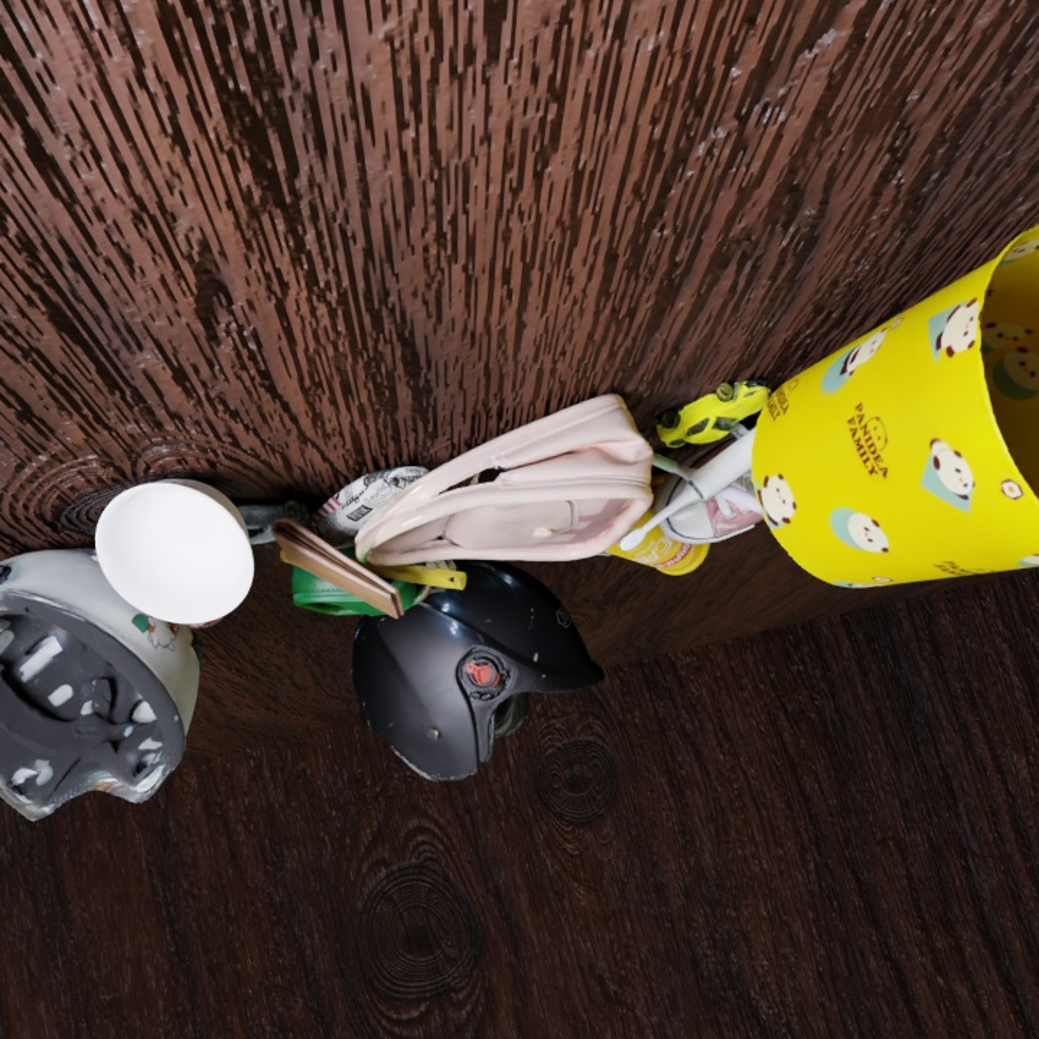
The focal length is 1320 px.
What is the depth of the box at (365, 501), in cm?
111.3
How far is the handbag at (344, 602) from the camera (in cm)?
123.7
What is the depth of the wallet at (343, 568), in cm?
109.2
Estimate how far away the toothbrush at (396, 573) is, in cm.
113.5
